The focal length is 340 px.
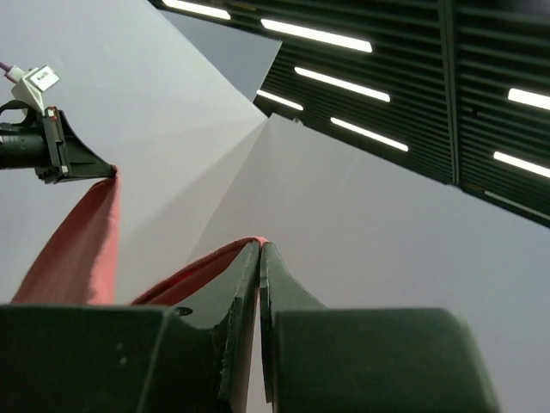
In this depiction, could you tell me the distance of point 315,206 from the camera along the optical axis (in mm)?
1086

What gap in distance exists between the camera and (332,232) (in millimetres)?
1039

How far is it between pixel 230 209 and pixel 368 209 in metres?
0.502

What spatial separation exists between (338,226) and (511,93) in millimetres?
1788

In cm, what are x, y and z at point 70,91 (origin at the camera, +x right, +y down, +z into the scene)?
(-46.5, -27.1, 75.4)

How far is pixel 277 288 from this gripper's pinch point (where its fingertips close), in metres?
0.057

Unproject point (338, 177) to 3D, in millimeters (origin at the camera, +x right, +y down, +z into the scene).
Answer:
(200, -108, 1072)

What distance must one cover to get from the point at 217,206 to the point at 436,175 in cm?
289.2

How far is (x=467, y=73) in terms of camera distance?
6.974 feet

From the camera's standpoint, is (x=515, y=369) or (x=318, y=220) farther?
(x=318, y=220)

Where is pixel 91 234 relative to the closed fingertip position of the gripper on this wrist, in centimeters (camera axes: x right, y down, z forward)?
(-25.1, 1.5, 31.9)

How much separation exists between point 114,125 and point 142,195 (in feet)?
0.756

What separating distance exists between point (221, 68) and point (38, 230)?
2.810 feet

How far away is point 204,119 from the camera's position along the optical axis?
105.3 cm

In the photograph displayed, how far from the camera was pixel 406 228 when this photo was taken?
0.937 meters

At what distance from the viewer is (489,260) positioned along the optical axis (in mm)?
825

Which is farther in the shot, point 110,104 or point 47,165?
point 110,104

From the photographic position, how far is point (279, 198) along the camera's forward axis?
3.797 ft

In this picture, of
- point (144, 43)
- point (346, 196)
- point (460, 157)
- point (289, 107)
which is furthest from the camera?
point (289, 107)

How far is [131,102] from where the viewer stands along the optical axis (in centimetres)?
86.5

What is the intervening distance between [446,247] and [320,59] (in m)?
2.476

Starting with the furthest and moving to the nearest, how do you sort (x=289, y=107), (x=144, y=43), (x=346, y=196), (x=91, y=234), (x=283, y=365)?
1. (x=289, y=107)
2. (x=346, y=196)
3. (x=144, y=43)
4. (x=91, y=234)
5. (x=283, y=365)

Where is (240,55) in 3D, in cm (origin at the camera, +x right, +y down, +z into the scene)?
(-13.5, -59.8, 128.5)

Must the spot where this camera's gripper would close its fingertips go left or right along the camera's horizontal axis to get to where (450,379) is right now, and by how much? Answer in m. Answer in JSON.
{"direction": "right", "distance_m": 0.023}

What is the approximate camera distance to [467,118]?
2465mm

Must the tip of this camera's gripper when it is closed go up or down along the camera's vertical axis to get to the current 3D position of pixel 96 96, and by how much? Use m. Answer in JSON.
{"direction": "up", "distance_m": 0.292}

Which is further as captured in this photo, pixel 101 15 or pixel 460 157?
pixel 460 157
